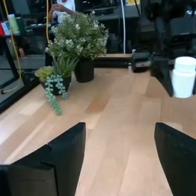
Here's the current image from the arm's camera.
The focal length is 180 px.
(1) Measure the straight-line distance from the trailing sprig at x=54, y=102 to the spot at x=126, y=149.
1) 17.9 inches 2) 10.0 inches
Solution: 2)
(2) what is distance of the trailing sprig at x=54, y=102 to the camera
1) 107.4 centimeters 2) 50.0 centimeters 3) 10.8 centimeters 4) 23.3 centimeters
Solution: 2)
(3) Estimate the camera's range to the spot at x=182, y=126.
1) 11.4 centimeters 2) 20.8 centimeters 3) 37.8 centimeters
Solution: 3)
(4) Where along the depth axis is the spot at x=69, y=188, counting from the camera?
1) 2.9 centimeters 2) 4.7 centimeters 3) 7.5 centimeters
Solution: 3)
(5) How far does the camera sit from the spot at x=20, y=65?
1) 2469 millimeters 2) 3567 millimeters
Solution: 2)
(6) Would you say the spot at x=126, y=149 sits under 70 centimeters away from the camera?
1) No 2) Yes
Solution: 2)
